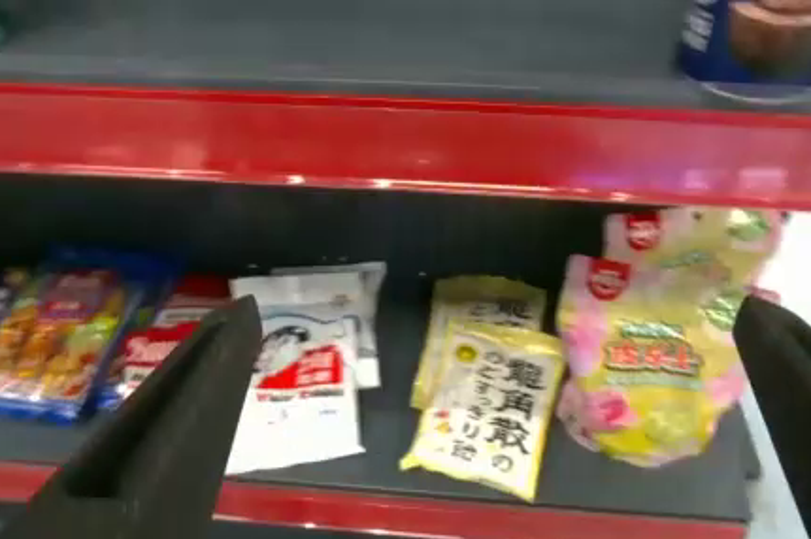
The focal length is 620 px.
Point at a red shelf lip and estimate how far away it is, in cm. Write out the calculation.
Pixel: (613, 153)
Edges: (446, 190), (451, 100)
Size in the image = √((451 - 446)² + (190 - 100)²) = 90 px
Real size ≈ 3.8 cm
Distance from the camera = focal length × real size / size in the image = 620 × 3.8 / 90 = 26.2 cm
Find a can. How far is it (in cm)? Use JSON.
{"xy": [761, 46], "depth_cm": 24.3}
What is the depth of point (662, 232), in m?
0.556
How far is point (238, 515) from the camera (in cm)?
62.7
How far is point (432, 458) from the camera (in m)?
0.606
